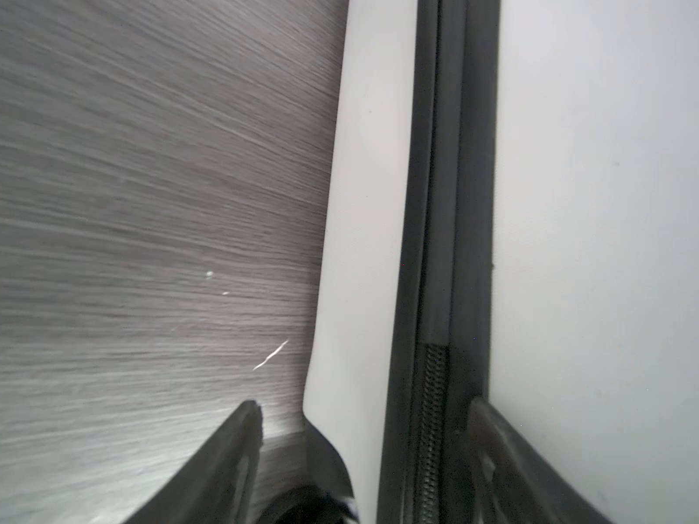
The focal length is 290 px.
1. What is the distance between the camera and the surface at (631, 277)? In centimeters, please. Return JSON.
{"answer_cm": 7.3}
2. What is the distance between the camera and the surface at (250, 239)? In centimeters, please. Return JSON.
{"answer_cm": 17.1}
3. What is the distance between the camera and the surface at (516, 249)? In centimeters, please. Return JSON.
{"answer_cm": 9.1}
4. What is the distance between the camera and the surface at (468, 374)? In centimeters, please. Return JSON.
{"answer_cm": 9.2}
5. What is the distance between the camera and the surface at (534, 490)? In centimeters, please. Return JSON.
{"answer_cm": 5.6}
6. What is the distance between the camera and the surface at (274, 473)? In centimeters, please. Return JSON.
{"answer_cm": 17.7}
